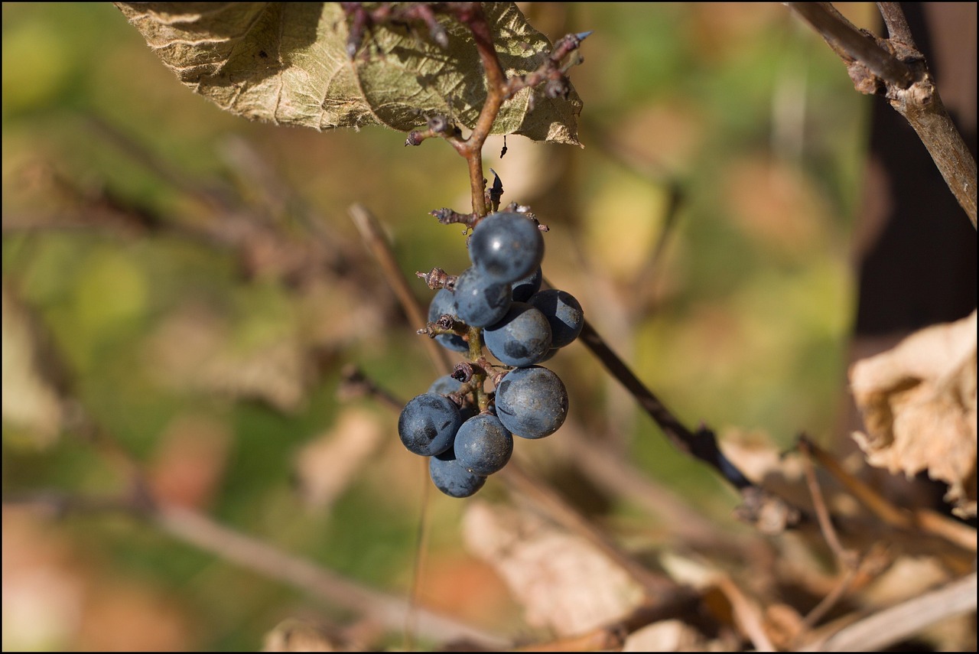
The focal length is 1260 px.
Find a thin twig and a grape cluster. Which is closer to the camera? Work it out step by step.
Thin twig: at (695, 444), depth ≈ 27.0 cm
Grape cluster: at (507, 336), depth ≈ 20.7 cm
Comparison: 20.7 < 27.0
Closer to the camera: grape cluster
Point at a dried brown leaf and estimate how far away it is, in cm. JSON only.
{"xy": [549, 570], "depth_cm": 33.7}
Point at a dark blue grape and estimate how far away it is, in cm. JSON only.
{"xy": [531, 402], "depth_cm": 21.0}
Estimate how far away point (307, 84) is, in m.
0.229
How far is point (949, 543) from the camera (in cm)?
30.2
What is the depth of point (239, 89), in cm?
23.5
